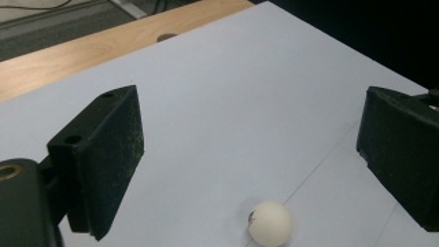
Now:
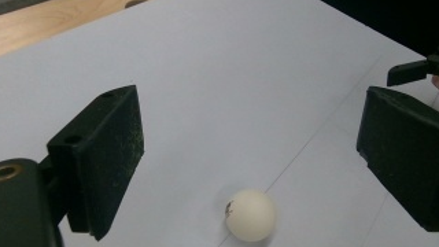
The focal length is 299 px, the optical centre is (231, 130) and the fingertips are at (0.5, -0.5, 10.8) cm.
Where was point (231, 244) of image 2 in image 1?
out of view
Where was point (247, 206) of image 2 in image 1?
[267, 215]
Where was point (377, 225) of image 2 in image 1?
[385, 237]
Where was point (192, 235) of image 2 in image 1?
[218, 240]
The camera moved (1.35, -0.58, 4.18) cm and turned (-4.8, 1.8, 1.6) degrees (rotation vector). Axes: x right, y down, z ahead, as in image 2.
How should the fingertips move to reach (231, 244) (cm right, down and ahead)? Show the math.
In image 1: out of view, so can't triangulate
Depth by eye ~ 23.7 cm
Right of the camera = (x - centre x) * depth / focal length = (231 - 231) * 23.7 / 299 = 0.0 cm
Down from the camera = (y - centre y) * depth / focal length = (244 - 130) * 23.7 / 299 = 9.0 cm
From the fingertips = (right, down, depth) - fingertips = (0.0, 9.0, 23.7) - (0.5, -0.5, 10.8) = (-0.5, 9.5, 12.9) cm
Between the fingers? no
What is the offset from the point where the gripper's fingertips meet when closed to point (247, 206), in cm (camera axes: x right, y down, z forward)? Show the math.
In image 1: (267, 215)
Lens distortion: small
Corrected for the turn = (267, 215) rotated by (4.8, -1.8, -1.6) degrees = (259, 187)
Parallax in y = 187 - 206 = -19 px
Pixels from centre = 187 - 130 = 57 px
Depth = (focal length * move down - pixels from centre * move ahead) / parallax = (299 * (-0.58) - 57 * 4.18) / (-19) = (-173.42 - 238.26) / (-19) = -411.68 / (-19) = 21.7 cm
Right of the camera = (x - centre x) * depth / focal length = (247 - 231) * 21.7 / 299 = 1.2 cm
Down from the camera = (y - centre y) * depth / focal length = (206 - 130) * 21.7 / 299 = 5.5 cm
From the fingertips = (right, down, depth) - fingertips = (1.2, 5.5, 21.7) - (0.5, -0.5, 10.8) = (0.7, 6.0, 10.9) cm
Between the fingers? no
